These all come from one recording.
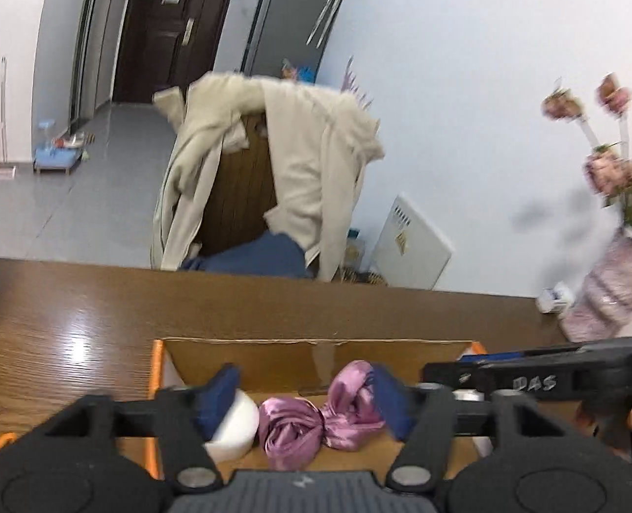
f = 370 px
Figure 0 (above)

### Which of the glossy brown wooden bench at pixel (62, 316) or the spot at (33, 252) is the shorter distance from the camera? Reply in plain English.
The glossy brown wooden bench at pixel (62, 316) sits closer.

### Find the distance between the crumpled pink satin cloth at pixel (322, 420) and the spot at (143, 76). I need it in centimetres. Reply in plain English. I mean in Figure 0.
Roughly 452.4 centimetres.

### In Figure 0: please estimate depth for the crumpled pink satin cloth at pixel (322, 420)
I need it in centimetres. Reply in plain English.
28.8 centimetres or so.

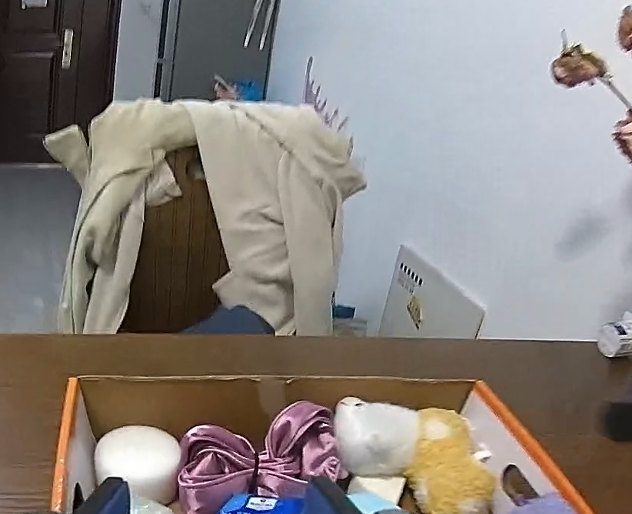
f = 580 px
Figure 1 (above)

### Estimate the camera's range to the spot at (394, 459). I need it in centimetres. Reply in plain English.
Approximately 39.7 centimetres.

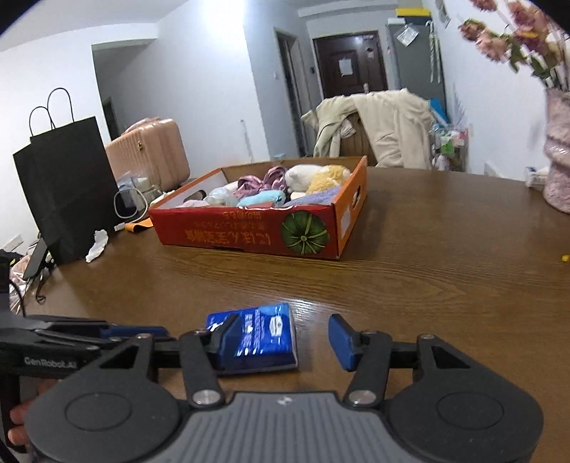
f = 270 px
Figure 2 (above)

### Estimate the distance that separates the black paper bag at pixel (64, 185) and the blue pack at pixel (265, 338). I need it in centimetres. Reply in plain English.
About 60.5 centimetres.

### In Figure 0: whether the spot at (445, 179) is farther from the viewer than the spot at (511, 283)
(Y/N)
Y

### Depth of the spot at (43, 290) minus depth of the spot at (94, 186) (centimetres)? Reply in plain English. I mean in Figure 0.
Just about -167.7 centimetres.

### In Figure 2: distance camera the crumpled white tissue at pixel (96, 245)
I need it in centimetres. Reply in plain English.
Maybe 49.9 centimetres.

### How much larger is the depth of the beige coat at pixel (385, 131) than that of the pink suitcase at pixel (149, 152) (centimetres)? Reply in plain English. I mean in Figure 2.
It's 30.3 centimetres deeper.

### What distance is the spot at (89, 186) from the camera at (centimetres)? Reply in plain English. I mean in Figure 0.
I'd estimate 198.8 centimetres.

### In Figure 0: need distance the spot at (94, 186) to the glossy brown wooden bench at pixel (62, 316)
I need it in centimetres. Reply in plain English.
My estimate is 211.0 centimetres.

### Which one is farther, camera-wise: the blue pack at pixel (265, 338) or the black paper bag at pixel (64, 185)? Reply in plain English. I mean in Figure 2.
The farther one is the black paper bag.

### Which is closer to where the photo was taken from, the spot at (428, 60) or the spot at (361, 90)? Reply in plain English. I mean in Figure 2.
It looks like the spot at (428, 60) is nearer.

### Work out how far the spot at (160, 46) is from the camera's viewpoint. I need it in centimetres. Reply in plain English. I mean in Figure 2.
237.6 centimetres or so.

